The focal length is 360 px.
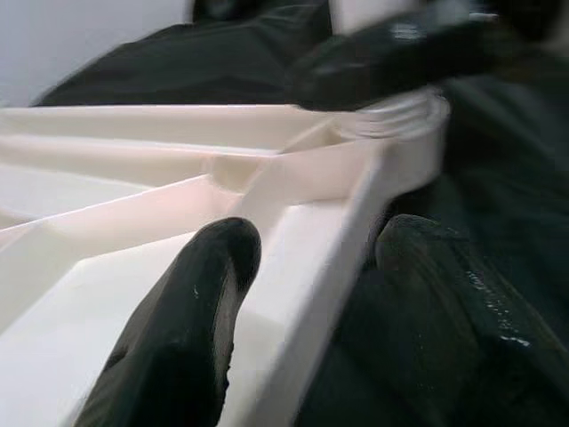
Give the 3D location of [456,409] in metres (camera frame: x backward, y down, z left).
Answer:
(-0.066, 0.034, -0.030)

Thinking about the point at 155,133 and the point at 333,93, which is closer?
the point at 333,93

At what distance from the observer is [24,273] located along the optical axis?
0.197 meters

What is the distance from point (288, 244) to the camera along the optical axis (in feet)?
0.534

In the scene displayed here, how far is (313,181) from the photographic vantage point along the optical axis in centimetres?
17.8

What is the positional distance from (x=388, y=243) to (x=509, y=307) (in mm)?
36

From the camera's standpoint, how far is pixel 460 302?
0.203 feet

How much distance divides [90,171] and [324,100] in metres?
0.198

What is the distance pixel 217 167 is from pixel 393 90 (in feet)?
0.331

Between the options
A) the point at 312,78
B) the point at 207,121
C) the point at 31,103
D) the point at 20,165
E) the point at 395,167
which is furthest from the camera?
the point at 31,103

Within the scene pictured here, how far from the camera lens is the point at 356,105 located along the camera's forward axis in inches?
5.87

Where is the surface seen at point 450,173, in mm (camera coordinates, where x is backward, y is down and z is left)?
(-193, -23, -84)

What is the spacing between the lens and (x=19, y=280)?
19.5 cm

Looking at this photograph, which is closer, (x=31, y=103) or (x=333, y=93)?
(x=333, y=93)

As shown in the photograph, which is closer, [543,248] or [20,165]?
[543,248]

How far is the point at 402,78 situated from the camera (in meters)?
0.134

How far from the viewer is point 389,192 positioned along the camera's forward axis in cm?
17.6

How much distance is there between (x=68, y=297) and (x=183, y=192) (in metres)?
0.080

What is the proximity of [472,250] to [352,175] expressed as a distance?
4.03 inches

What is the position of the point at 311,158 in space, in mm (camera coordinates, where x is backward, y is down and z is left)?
(-173, -28, -10)

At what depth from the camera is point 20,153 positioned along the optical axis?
31.7 centimetres

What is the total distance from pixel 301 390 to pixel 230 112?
164mm

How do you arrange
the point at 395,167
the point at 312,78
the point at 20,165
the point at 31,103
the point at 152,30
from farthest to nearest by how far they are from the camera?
the point at 152,30
the point at 31,103
the point at 20,165
the point at 395,167
the point at 312,78
